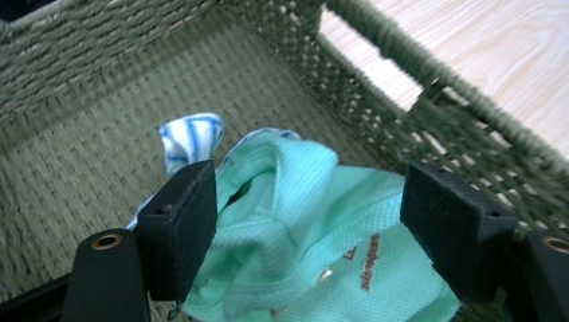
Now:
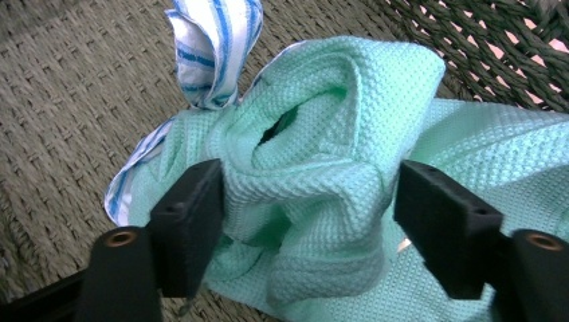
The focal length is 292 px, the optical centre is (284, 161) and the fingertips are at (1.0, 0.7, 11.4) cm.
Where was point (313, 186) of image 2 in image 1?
[242, 238]
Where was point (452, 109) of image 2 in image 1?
[365, 175]
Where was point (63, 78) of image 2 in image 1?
[85, 156]
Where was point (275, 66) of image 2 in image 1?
[237, 151]
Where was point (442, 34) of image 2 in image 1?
[358, 121]
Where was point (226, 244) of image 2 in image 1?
[203, 281]
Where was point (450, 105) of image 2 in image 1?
[364, 172]
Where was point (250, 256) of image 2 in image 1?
[220, 290]
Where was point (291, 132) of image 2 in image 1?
[246, 197]
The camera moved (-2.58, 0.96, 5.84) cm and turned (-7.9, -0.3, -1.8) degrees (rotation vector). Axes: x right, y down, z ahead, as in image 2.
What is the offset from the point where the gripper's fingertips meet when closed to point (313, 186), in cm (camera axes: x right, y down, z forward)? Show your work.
In image 1: (242, 238)
Lens distortion: small
Without the rotation = (242, 238) rotated by (7.9, 0.3, 1.8) degrees = (243, 195)
Parallax in x = 243 - 313 = -70 px
Pixels from centre = 243 - 284 = -41 px
Depth = (focal length · move right - pixels from centre · move ahead) / parallax = (292 · (-2.58) - (-41) · 5.84) / (-70) = (-753.36 - (-239.44)) / (-70) = -513.92 / (-70) = 7.3 cm
Right of the camera = (x - centre x) · depth / focal length = (313 - 284) · 7.3 / 292 = 0.7 cm
Down from the camera = (y - centre y) · depth / focal length = (186 - 161) · 7.3 / 292 = 0.6 cm
Offset = (right, down, depth) - fingertips = (0.7, 0.6, 7.3) - (1.0, 0.7, 11.4) = (-0.3, -0.1, -4.1) cm
Would closing now pinch that exact spot? maybe
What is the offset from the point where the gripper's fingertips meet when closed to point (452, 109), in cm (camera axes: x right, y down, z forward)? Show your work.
In image 1: (365, 175)
Lens distortion: small
Without the rotation = (365, 175) rotated by (7.9, 0.3, 1.8) degrees = (367, 137)
Parallax in x = 367 - 452 = -85 px
Pixels from centre = 367 - 284 = 83 px
Depth = (focal length · move right - pixels from centre · move ahead) / parallax = (292 · (-2.58) - 83 · 5.84) / (-85) = (-753.36 - 484.72) / (-85) = -1238.08 / (-85) = 14.6 cm
Right of the camera = (x - centre x) · depth / focal length = (452 - 284) · 14.6 / 292 = 8.4 cm
Down from the camera = (y - centre y) · depth / focal length = (109 - 161) · 14.6 / 292 = -2.6 cm
Offset = (right, down, depth) - fingertips = (8.4, -2.6, 14.6) - (1.0, 0.7, 11.4) = (7.4, -3.3, 3.2) cm
Would closing now pinch that exact spot? no
